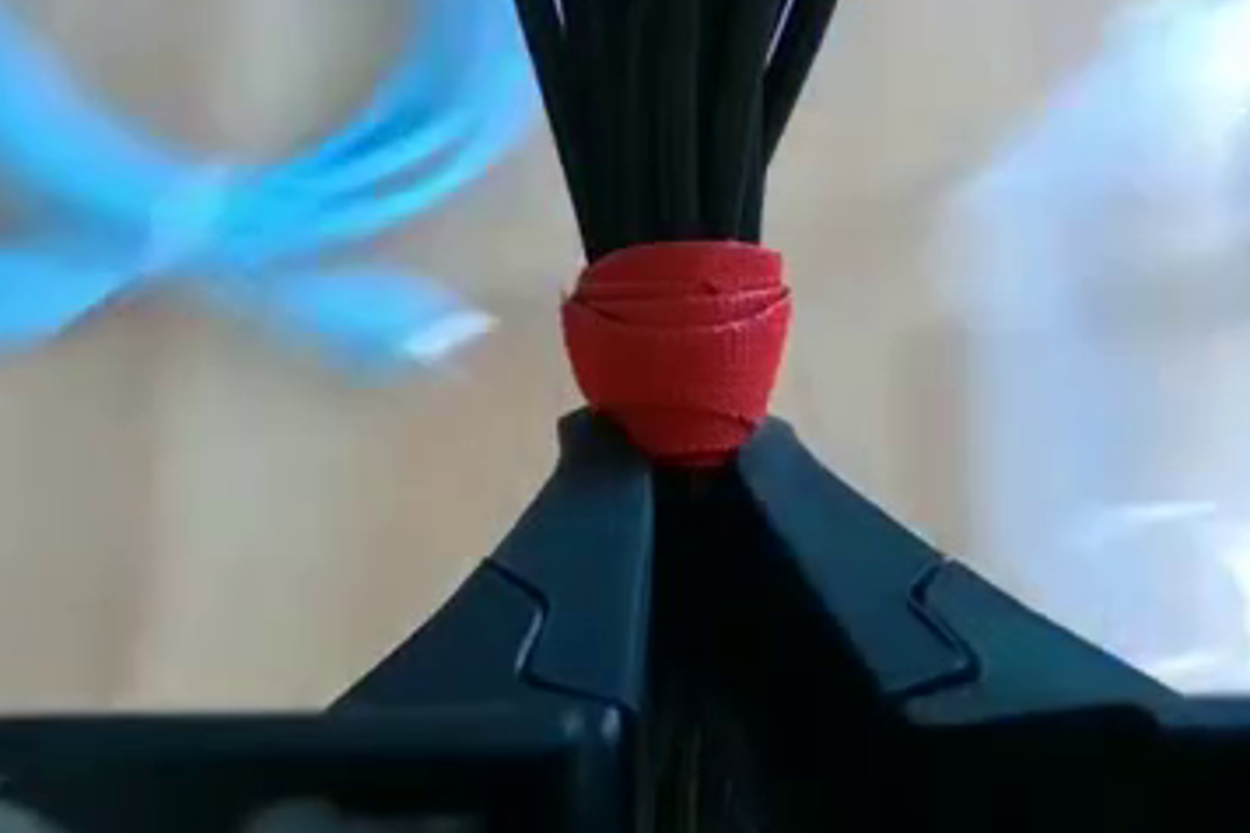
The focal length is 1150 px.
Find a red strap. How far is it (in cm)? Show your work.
Position in the image: (681, 306)
Opposite edges: (677, 243), (677, 463)
Apparent size = 463 - 243 = 220 px
True size ≈ 1.9 cm
Depth = focal length · true size / apparent size = 1150 · 1.9 / 220 = 9.9 cm
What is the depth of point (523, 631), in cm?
6.7
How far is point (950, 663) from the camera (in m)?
0.06
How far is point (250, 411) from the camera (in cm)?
24.9
